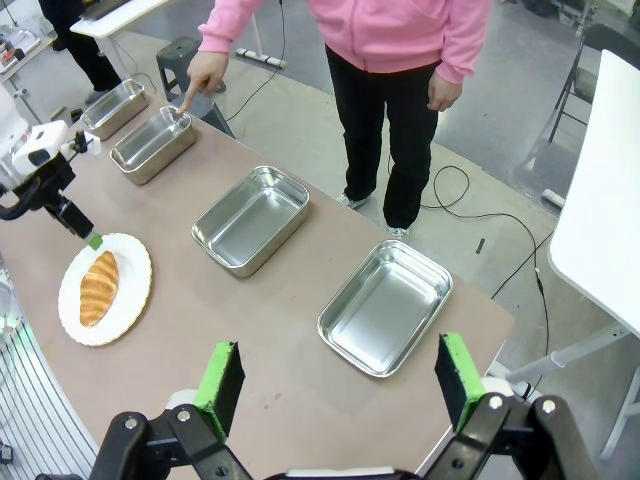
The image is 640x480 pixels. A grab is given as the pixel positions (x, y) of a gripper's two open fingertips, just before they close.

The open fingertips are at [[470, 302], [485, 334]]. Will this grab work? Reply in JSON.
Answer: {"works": false, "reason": "misses"}

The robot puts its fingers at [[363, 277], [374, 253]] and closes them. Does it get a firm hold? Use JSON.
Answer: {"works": false, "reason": "too_narrow"}

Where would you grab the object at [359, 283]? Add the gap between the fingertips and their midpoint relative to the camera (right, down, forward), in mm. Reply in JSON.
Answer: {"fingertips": [[357, 257], [381, 273]], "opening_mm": 45, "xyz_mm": [74, 28, 547]}

